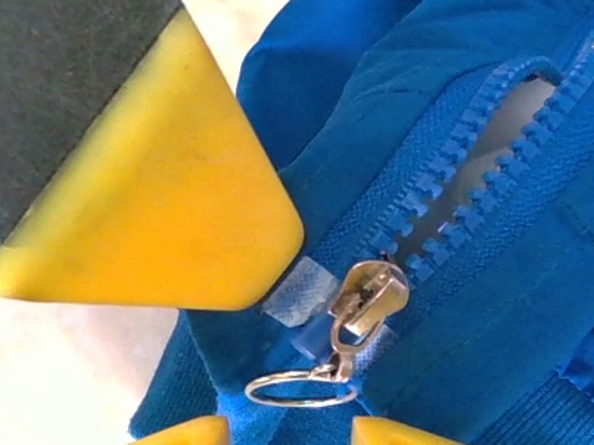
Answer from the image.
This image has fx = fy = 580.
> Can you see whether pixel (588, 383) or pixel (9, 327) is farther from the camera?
Probably pixel (9, 327).
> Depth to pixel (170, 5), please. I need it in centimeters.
Maybe 6 cm.
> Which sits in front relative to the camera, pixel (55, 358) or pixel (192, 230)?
Pixel (192, 230), by the look of it.
